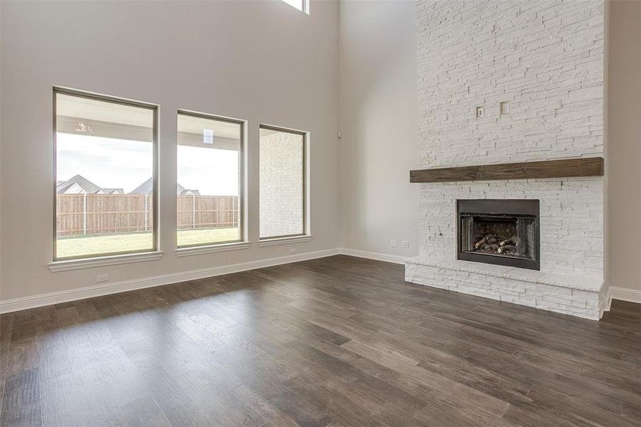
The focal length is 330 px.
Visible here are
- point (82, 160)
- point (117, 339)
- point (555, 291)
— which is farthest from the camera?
point (82, 160)

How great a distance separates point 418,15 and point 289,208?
3.75 meters

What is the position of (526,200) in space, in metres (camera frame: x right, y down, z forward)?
(2.47, -0.16, 3.92)

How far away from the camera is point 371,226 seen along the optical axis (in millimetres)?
6305

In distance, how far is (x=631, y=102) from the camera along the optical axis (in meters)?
3.69

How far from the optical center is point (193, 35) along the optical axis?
4.67 m

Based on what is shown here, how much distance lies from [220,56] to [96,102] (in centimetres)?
185

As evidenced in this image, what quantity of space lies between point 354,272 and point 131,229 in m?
3.23

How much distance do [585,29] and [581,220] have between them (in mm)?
2025

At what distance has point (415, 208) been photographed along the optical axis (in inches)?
221

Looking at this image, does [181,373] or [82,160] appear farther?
[82,160]

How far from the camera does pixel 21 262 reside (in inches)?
136

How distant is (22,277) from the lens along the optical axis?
3.47 meters

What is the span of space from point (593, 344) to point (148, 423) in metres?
3.17

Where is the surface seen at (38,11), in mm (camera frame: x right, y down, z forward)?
(-3031, -2170, 3516)

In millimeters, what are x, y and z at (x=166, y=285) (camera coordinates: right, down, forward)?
(-2074, 970, 4391)

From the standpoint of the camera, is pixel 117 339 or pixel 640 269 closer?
pixel 117 339

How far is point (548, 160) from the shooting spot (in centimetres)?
361

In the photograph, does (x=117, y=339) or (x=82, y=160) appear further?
(x=82, y=160)

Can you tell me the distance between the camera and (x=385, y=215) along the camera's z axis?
6.05 metres

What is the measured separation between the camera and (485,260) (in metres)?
4.27

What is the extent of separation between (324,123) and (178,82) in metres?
2.90

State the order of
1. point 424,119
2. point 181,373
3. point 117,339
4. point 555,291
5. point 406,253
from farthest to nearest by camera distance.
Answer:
point 406,253
point 424,119
point 555,291
point 117,339
point 181,373
